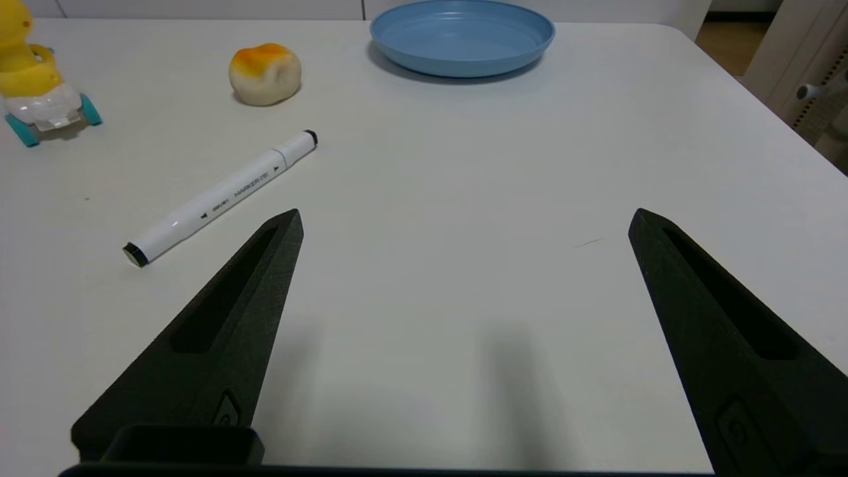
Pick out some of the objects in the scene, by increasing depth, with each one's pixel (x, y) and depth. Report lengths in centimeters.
white marker pen: [181, 223]; 26.0 cm
yellow duck toy: [36, 95]; 32.5 cm
toy bread bun: [267, 73]; 37.5 cm
blue plate: [454, 38]; 50.7 cm

